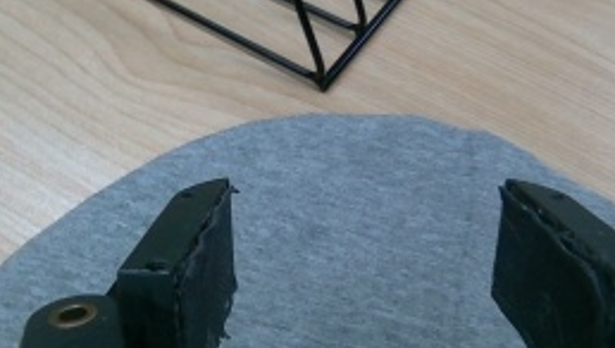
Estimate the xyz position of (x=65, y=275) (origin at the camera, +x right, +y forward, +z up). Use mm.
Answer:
(-68, 147, -29)

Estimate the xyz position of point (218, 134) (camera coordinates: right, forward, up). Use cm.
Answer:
(-3.0, 17.8, 1.3)

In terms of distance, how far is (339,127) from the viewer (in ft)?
0.604

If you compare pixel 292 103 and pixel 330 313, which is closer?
pixel 330 313

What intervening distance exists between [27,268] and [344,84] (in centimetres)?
12.6

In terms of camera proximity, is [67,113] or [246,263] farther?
[67,113]

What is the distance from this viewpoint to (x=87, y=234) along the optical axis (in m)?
0.153

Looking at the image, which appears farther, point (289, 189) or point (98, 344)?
point (289, 189)

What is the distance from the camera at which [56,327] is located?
2.49 inches

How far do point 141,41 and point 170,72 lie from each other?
2.1cm

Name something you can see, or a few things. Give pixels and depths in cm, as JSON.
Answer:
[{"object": "grey hat", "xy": [353, 230], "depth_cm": 16.5}]

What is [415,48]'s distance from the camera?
0.218 metres

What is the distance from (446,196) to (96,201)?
0.112 meters

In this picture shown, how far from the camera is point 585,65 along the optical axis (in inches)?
8.64

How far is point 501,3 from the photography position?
9.36 inches

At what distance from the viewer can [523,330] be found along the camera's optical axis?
0.296ft

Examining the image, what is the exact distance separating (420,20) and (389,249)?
11.4 cm

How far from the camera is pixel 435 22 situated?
0.227 metres
